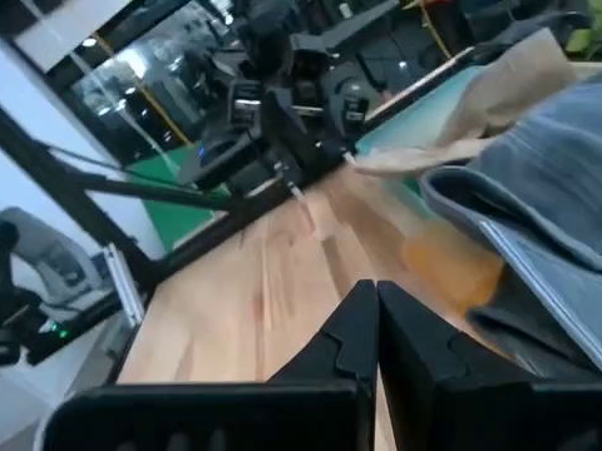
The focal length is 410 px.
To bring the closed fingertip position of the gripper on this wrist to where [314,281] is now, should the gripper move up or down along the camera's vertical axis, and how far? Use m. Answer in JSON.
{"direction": "down", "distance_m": 0.042}

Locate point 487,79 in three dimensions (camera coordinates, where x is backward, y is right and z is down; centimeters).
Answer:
(-39.0, 18.6, -14.6)

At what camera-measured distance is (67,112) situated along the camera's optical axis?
318.4 cm

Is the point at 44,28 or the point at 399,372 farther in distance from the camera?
the point at 44,28

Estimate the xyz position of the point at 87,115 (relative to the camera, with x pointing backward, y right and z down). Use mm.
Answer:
(-3196, -1590, -821)

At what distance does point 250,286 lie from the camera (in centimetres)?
53.0

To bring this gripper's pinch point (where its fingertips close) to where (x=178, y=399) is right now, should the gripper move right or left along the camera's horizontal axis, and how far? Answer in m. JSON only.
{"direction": "left", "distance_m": 0.031}

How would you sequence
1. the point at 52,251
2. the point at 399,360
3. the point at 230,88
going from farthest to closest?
the point at 52,251 → the point at 230,88 → the point at 399,360

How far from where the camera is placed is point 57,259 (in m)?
2.578

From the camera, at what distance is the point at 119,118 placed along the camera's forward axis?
3187mm

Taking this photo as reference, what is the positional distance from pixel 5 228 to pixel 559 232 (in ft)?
2.971

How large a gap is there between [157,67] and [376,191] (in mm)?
2913

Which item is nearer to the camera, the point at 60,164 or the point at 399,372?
the point at 399,372

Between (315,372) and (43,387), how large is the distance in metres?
2.880

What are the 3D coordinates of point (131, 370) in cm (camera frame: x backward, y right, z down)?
(-54.1, -21.6, 18.6)

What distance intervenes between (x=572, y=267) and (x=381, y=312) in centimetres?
14.2

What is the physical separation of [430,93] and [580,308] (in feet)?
2.023

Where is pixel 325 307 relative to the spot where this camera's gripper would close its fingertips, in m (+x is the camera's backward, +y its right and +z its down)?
(-0.285, 0.003, 0.060)

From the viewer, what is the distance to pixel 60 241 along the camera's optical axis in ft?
8.314

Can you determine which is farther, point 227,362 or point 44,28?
point 44,28

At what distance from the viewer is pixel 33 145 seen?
2.103 feet

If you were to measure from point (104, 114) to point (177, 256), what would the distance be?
2.864 m

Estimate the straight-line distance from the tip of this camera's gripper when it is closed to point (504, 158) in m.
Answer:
0.191

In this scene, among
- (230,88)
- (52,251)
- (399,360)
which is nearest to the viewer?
(399,360)

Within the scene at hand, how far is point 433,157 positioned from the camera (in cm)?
31.9

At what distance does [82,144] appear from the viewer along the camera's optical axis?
3.192 m

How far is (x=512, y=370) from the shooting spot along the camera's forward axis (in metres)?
0.057
